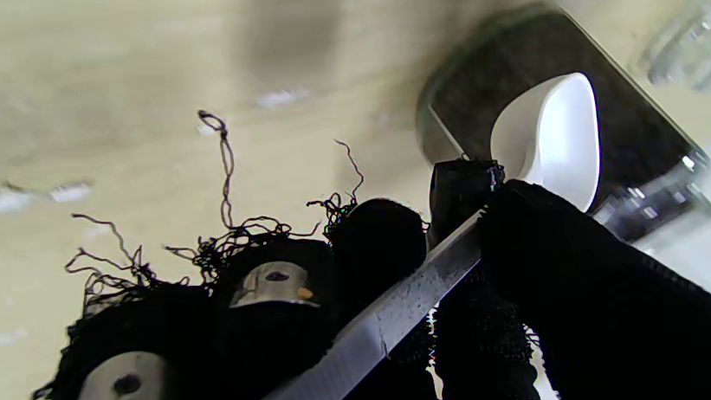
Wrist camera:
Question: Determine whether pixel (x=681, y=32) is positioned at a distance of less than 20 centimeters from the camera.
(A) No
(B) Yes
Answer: (A)

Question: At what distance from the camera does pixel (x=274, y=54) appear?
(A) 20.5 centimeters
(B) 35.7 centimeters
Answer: (A)

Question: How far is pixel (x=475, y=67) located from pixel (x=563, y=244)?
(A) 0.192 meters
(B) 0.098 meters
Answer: (A)

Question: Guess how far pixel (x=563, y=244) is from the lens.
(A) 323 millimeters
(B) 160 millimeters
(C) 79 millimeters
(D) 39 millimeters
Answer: (C)

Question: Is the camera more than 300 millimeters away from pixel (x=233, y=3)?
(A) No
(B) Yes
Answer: (A)

